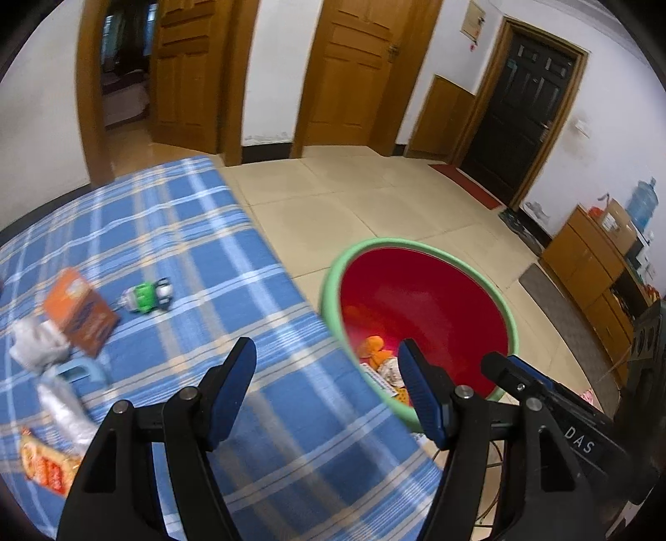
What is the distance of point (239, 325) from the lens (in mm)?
187

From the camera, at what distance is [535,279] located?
4.456 ft

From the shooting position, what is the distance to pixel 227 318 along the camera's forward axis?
0.19 metres

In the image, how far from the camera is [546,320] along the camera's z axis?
1.12 m

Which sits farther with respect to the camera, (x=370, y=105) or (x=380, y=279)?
(x=370, y=105)

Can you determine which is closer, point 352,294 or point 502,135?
point 352,294

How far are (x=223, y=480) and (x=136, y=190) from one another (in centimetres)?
35.5

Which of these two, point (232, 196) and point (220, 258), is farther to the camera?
point (232, 196)

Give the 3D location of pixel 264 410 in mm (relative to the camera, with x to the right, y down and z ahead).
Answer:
(-44, 90, 150)

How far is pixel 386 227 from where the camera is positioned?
1309mm

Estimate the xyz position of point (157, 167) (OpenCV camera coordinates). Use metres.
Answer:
(-0.271, -0.168, 0.307)

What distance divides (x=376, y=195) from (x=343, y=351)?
4.826ft

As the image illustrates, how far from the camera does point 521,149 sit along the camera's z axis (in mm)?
1769

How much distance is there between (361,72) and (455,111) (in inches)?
43.34

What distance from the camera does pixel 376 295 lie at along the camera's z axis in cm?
39.2

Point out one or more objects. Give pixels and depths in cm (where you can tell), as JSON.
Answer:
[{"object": "orange box", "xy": [79, 312]}, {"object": "snack packet", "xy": [45, 462]}, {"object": "green toy", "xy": [145, 298], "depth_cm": 16.5}, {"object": "white wad", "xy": [37, 345]}, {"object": "blue plaid table", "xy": [207, 249], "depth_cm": 22.8}, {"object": "cabinet", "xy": [590, 258]}]

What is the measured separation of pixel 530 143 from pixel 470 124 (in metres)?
0.69

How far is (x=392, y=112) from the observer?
1811mm
